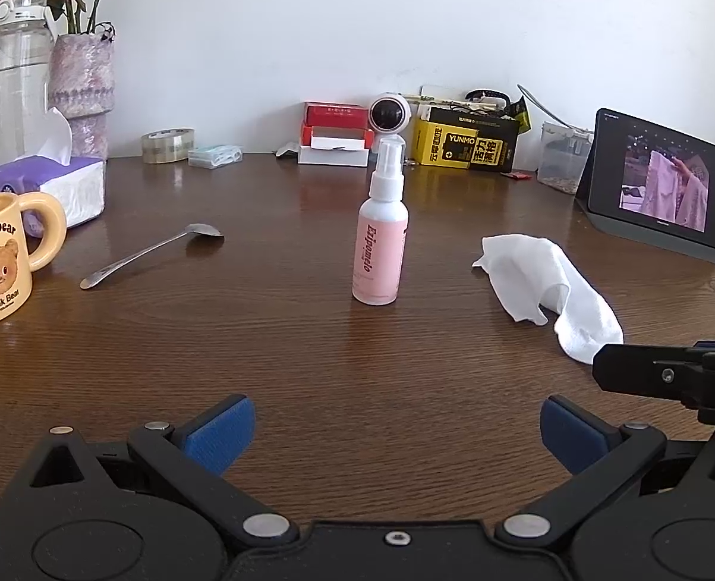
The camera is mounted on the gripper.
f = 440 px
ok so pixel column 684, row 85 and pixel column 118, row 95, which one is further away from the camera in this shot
Pixel column 684, row 85.

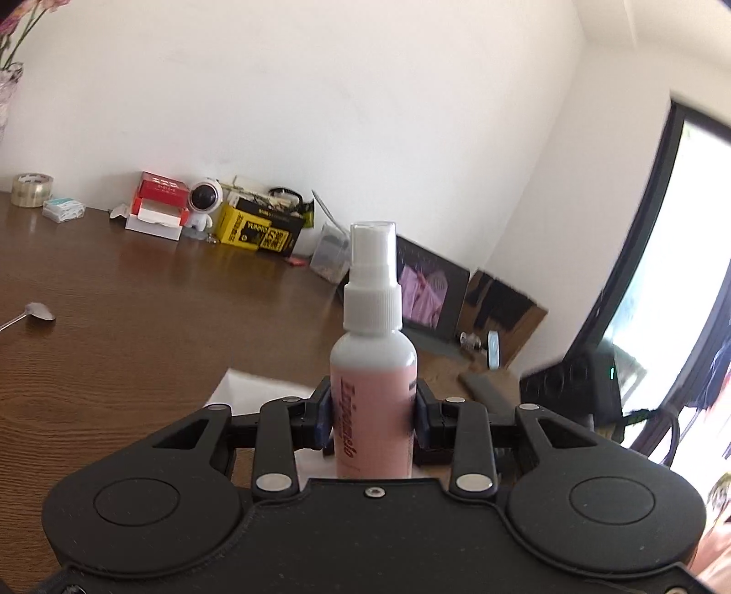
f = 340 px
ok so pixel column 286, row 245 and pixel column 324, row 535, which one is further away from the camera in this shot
Pixel column 286, row 245.

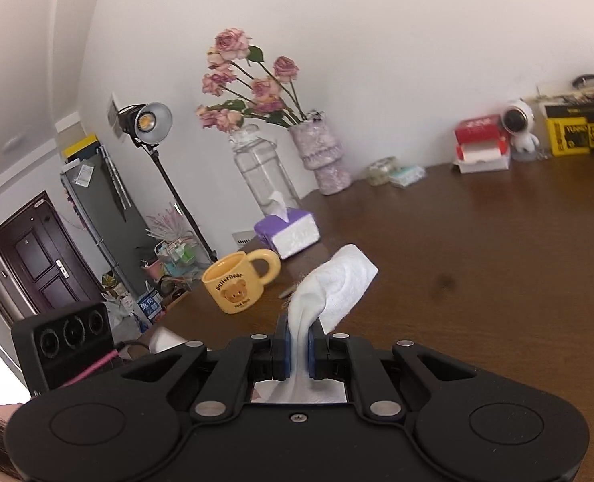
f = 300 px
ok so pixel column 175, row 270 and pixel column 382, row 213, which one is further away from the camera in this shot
Pixel column 175, row 270.

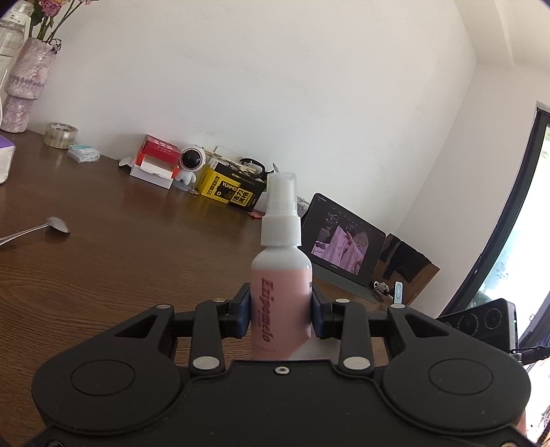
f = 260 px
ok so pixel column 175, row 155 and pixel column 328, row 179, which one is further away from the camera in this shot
Pixel column 328, row 179.

